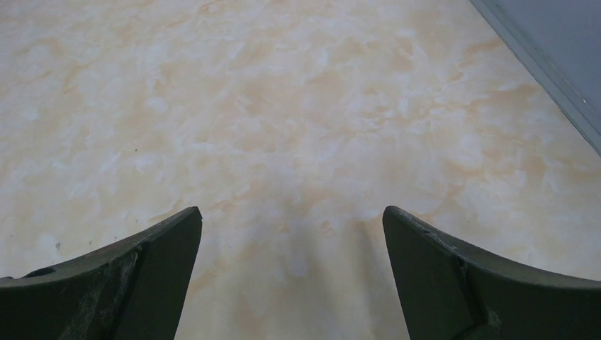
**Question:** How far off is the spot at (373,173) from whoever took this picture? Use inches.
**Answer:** The camera is 8.5 in from the spot at (373,173).

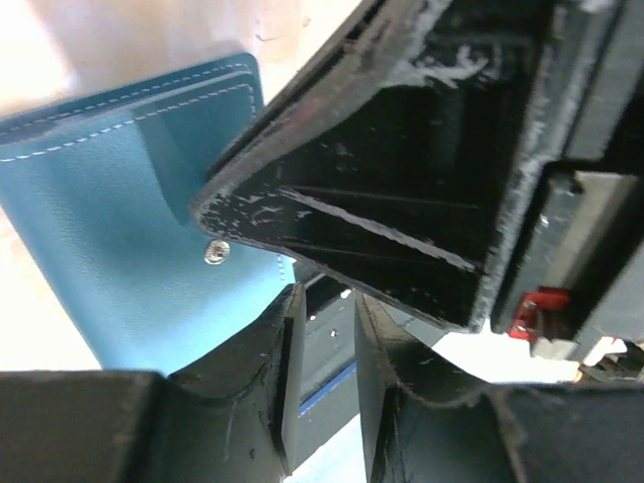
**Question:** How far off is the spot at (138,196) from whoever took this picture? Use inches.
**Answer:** The camera is 4.6 in from the spot at (138,196).

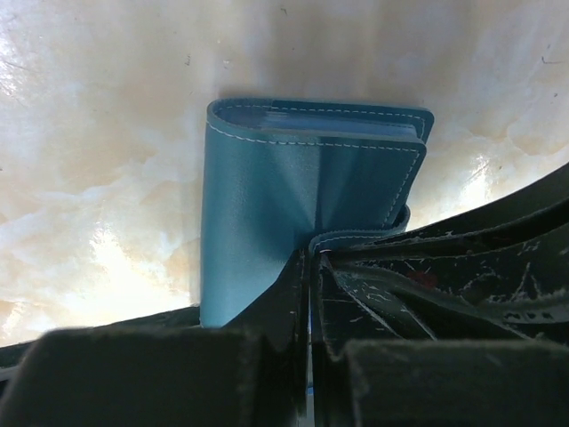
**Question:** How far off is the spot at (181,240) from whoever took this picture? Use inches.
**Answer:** The camera is 6.1 in from the spot at (181,240).

